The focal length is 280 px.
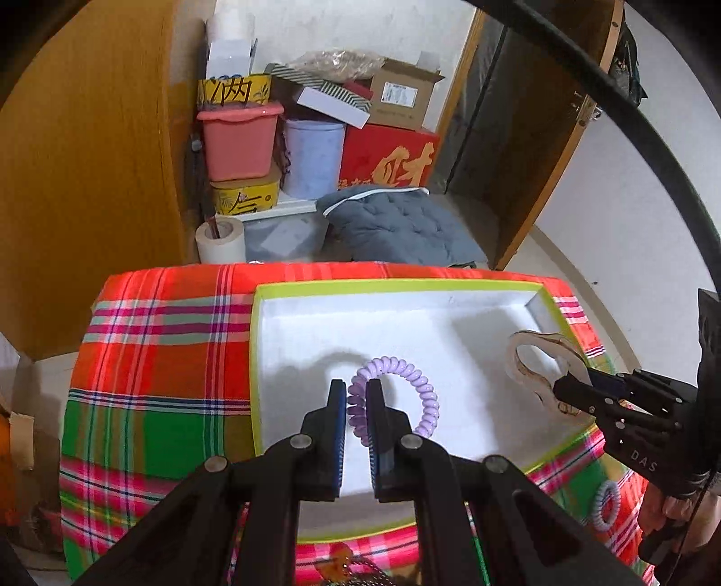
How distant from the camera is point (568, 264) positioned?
1.41 m

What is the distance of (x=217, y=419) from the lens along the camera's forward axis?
0.15m

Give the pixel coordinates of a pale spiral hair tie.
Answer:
(604, 505)

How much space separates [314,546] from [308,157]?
33.37 inches

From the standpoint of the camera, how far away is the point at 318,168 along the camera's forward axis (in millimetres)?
752

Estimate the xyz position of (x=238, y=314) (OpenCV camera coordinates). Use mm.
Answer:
(-90, 0, 196)

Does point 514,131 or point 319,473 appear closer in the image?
point 319,473

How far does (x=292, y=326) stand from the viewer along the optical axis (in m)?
0.20

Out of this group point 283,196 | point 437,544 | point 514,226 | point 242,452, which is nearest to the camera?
point 437,544

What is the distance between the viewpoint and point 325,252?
1.02m

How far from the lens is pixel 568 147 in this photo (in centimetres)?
65.6

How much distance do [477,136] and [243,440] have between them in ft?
6.18

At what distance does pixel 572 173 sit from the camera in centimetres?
119.3

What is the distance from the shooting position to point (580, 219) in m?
1.25

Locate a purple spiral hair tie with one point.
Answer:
(416, 380)

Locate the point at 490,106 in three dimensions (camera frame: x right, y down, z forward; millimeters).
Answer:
(804, -1260, 1181)

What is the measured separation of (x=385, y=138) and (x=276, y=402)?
3.110ft

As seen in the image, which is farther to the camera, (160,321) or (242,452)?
(160,321)

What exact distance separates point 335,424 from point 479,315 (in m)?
0.20
